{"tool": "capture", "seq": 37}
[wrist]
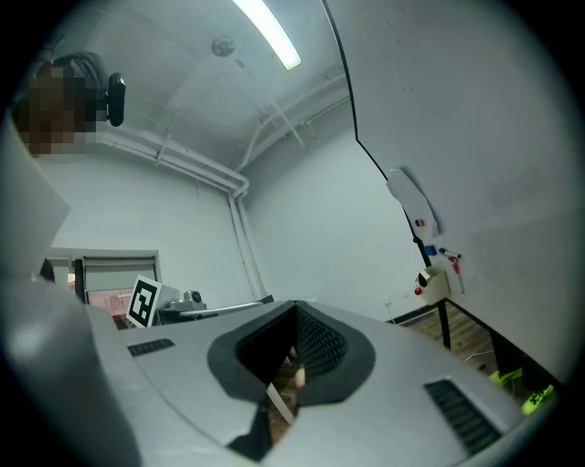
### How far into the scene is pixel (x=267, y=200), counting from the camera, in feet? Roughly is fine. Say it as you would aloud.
Eight feet

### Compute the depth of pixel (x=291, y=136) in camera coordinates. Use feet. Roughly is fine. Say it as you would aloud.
Seven feet

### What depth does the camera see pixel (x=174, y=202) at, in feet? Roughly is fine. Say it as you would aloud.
Five feet

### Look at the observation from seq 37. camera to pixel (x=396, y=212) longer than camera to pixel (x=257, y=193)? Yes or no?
No

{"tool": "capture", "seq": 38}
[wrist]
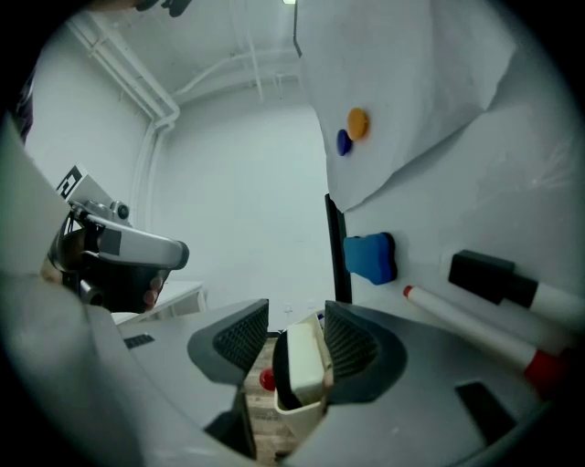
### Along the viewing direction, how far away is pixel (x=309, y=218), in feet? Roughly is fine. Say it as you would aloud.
Four feet

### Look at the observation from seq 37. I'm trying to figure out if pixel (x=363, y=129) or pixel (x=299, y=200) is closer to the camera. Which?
Pixel (x=363, y=129)

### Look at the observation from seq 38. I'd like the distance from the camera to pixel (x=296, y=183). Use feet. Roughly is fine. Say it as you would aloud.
Five feet

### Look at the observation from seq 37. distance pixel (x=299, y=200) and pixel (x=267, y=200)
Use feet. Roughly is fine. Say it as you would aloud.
Two feet

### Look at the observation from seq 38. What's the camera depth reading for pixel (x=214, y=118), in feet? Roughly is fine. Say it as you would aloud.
Five feet

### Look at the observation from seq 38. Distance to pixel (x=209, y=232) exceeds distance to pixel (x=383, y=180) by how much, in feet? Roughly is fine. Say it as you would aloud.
Four feet

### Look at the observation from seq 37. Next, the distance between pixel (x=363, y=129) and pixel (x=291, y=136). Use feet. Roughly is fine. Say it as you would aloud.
Seven feet

